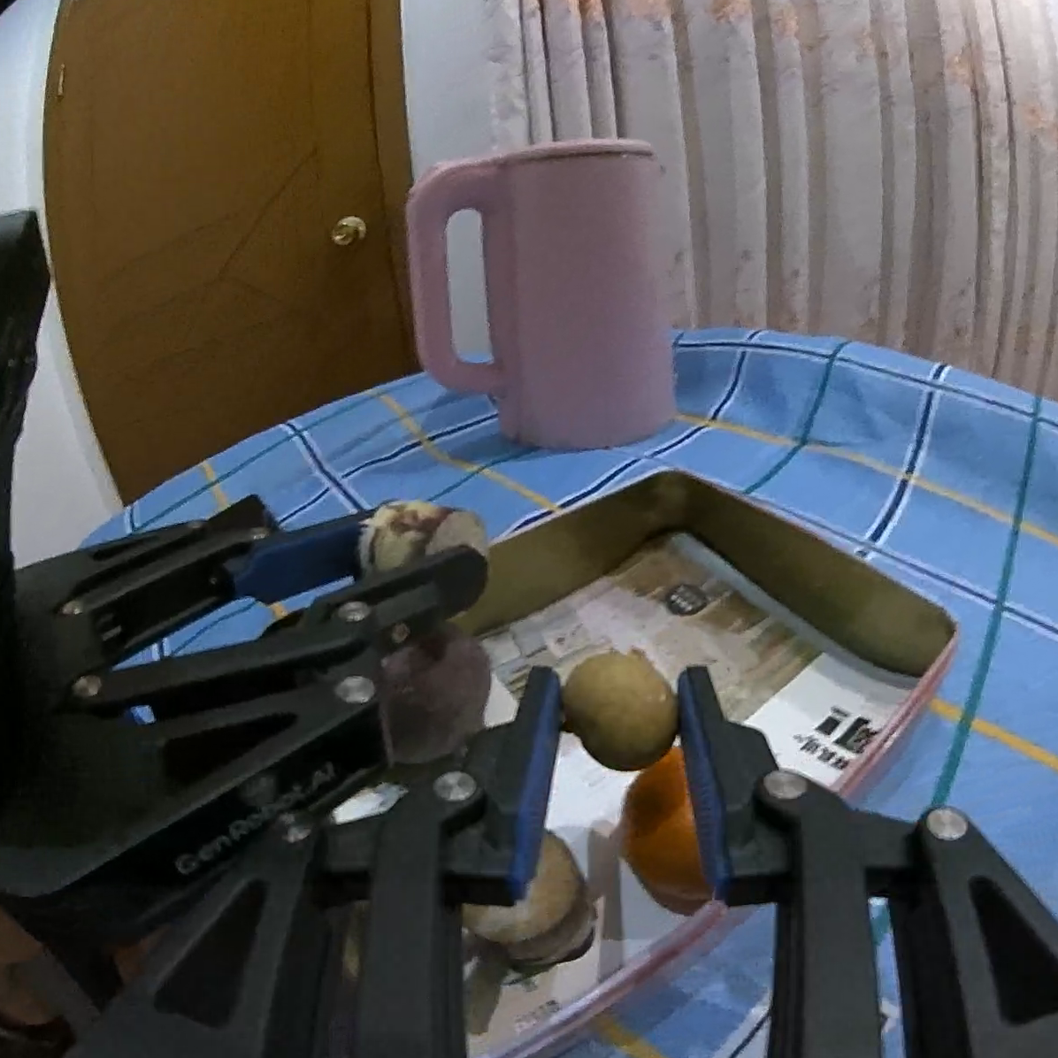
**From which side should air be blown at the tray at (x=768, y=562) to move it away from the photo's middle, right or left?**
Left

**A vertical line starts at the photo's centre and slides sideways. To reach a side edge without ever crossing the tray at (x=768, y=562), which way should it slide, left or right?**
Left

